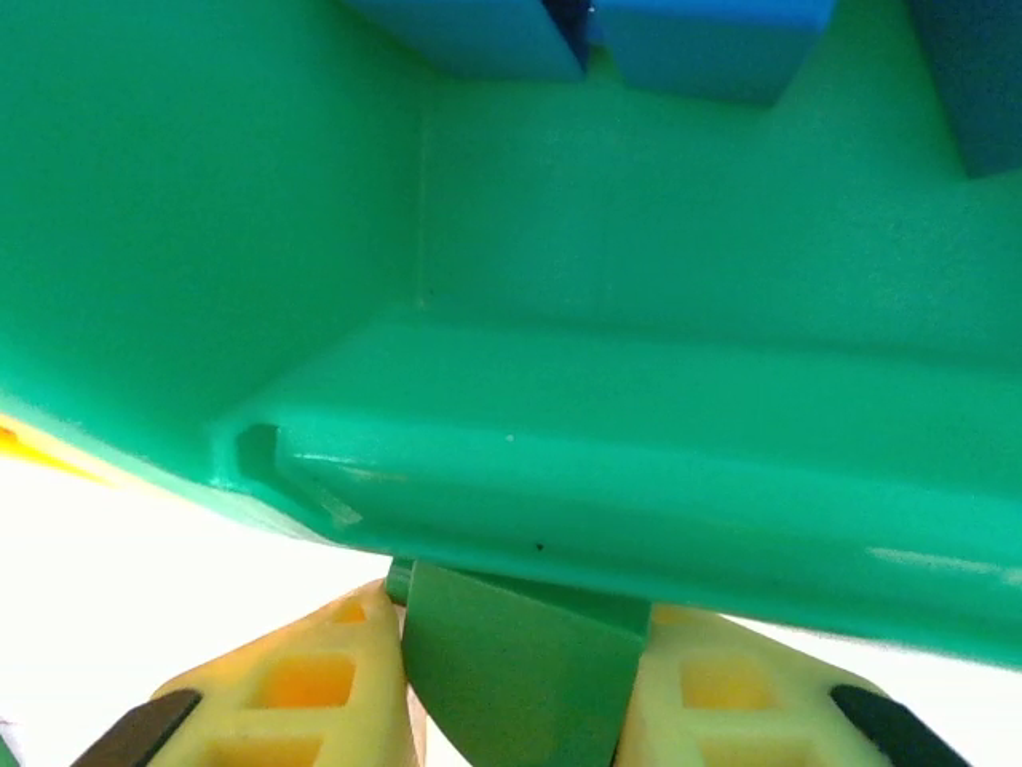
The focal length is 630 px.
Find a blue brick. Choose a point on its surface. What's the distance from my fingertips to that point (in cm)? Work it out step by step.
Where the fingertips would meet: pixel (513, 622), depth ~ 9.3 cm
Blue brick: pixel (711, 48), depth ~ 6.1 cm
Ahead = object depth - fingertip depth = 6.1 - 9.3 = -3.2 cm
Right of the fingertips ~ 1.9 cm
Down from the fingertips ~ -6.8 cm
Total distance = sqrt(ahead**2 + right**2 + down**2) = sqrt((-3.2)**2 + 1.9**2 + (-6.8)**2) = 7.8 cm
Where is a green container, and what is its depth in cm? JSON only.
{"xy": [594, 334], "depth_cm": 8.5}
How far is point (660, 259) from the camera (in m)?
0.085
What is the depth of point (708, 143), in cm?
8.0
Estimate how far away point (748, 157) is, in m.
0.079
